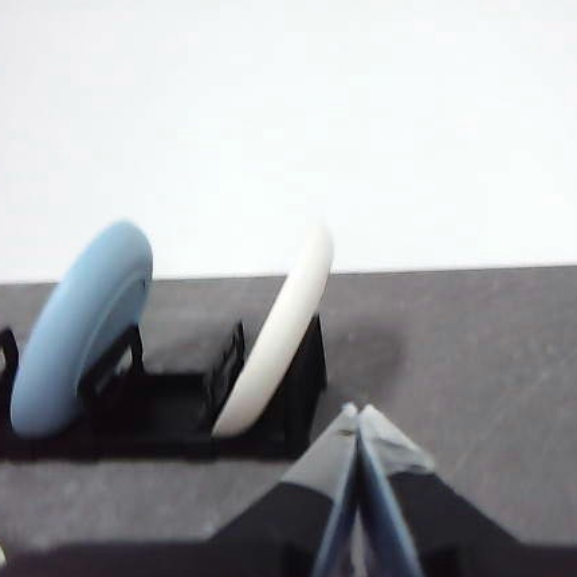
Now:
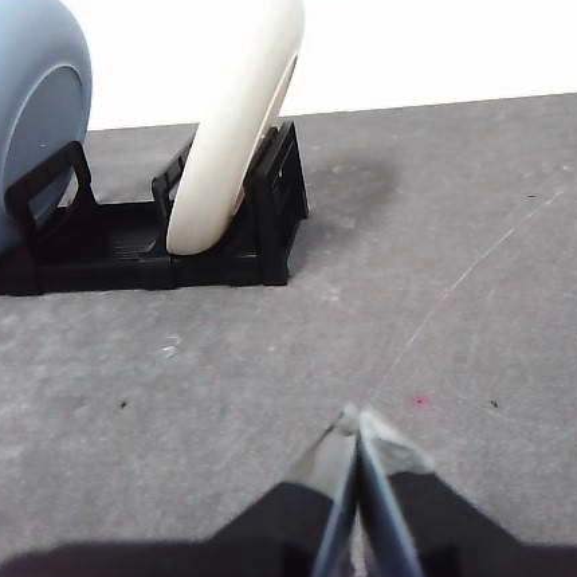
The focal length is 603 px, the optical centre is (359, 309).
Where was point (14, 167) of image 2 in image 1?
[89, 359]
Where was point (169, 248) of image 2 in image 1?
[213, 432]
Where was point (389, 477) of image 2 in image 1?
on the gripper
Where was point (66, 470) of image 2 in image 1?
out of view
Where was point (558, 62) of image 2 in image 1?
[545, 240]
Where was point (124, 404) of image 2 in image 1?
out of view
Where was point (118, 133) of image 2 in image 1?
[162, 284]
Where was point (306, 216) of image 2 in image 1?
[325, 387]
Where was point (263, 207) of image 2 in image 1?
[294, 400]
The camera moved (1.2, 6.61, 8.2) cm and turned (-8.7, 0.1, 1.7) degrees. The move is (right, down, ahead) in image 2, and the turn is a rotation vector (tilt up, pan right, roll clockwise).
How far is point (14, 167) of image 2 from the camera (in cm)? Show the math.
In image 1: (89, 359)
Lens distortion: small
Corrected for the turn = (89, 359) rotated by (8.7, -0.1, -1.7) degrees = (89, 275)
Parallax in y = 275 - 167 = 108 px
Pixels from centre = 275 - 309 = -34 px
Depth = (focal length * move down - pixels from centre * move ahead) / parallax = (603 * 6.61 - (-34) * 8.2) / 108 = (3985.83 - (-278.8)) / 108 = 4264.63 / 108 = 39.5 cm
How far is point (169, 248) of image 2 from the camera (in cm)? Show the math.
In image 1: (213, 432)
Lens distortion: small
Corrected for the turn = (213, 432) rotated by (8.7, -0.1, -1.7) degrees = (217, 343)
Parallax in y = 343 - 248 = 95 px
Pixels from centre = 343 - 309 = 34 px
Depth = (focal length * move down - pixels from centre * move ahead) / parallax = (603 * 6.61 - 34 * 8.2) / 95 = (3985.83 - 278.8) / 95 = 3707.03 / 95 = 39.0 cm
